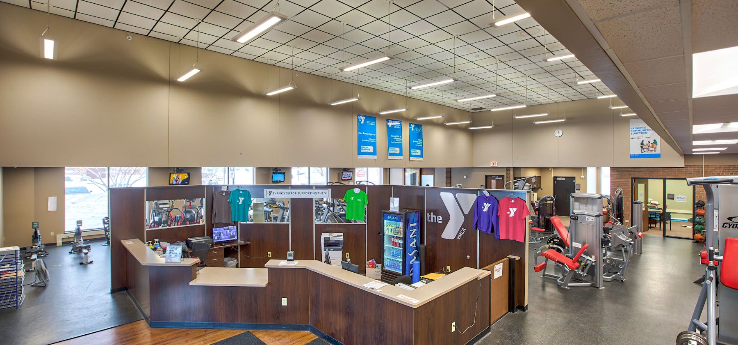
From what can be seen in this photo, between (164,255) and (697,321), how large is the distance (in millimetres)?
7209

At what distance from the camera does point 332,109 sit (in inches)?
408

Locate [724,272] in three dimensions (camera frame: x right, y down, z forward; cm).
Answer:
(374, 105, 356)

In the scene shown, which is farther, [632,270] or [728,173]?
[728,173]

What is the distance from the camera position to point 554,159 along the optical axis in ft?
43.3

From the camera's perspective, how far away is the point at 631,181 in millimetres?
11664

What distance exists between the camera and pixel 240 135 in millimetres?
8469

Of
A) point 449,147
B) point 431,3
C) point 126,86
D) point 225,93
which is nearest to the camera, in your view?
point 431,3

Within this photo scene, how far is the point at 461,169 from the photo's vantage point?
15.9 meters

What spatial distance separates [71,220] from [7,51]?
18.9ft

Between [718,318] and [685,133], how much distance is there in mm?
3014

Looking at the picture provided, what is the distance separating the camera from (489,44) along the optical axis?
7.13m

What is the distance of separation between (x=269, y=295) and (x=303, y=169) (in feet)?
27.7

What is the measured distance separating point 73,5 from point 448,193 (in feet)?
23.6

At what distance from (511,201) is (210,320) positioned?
4.74m

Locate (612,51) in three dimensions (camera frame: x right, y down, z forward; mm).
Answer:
(1494, -743, 2080)

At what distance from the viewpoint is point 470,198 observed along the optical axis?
6055 mm

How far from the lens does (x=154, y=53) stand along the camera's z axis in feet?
23.3

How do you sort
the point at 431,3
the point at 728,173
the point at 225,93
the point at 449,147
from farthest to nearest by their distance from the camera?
the point at 449,147 > the point at 728,173 > the point at 225,93 > the point at 431,3

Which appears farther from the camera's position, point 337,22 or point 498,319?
point 337,22

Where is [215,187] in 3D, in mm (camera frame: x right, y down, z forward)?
(-3197, 303, 7066)

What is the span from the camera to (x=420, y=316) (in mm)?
3301
